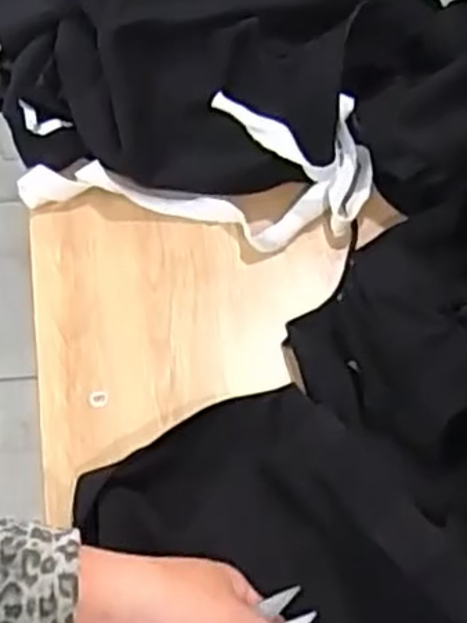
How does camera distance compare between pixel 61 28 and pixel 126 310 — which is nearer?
pixel 126 310

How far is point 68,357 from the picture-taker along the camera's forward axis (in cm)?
58.1

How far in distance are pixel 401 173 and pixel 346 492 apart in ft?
0.838

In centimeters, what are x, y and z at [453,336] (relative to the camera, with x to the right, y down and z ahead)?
(13.4, 1.3, 52.0)

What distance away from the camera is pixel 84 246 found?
2.049 ft

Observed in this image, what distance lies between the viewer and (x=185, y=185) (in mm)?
647

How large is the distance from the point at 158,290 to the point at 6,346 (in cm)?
86.2

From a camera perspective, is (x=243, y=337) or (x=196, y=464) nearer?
(x=196, y=464)

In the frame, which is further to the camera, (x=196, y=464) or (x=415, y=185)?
(x=415, y=185)

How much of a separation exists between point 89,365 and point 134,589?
196mm

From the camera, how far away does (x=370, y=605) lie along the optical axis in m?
0.479

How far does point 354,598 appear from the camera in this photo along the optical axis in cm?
48.6

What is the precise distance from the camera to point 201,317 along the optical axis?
60.4cm

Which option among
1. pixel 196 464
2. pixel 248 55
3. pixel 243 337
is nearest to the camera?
pixel 196 464

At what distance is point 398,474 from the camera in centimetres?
50.7

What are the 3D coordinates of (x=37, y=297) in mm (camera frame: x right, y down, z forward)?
(-141, -11, 597)

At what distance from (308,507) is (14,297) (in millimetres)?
1060

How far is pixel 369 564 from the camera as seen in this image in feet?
1.554

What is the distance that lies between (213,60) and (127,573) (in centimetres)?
39.7

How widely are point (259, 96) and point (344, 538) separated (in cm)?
34.1

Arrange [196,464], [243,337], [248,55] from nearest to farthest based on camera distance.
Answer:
[196,464], [243,337], [248,55]

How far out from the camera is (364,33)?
0.666m

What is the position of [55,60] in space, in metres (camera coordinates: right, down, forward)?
(-0.151, -0.213, 0.674)
